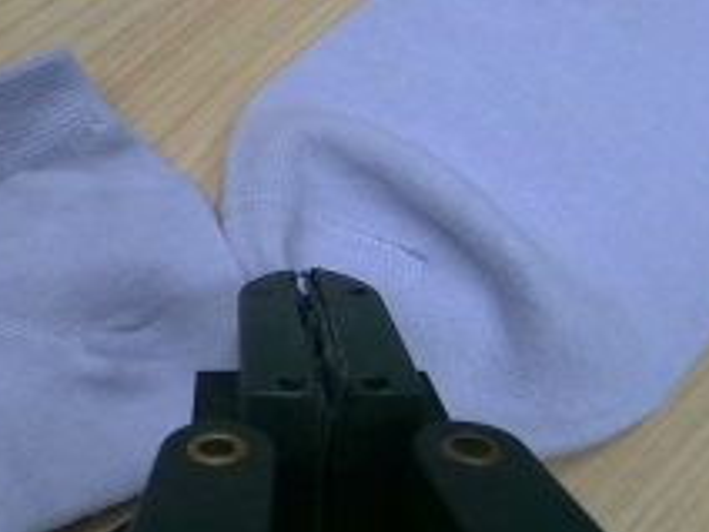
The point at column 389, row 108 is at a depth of 0.121 m.
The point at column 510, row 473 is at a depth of 0.069 m.
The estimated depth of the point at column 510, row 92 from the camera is 0.141 m.
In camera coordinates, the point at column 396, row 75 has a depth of 0.137 m.
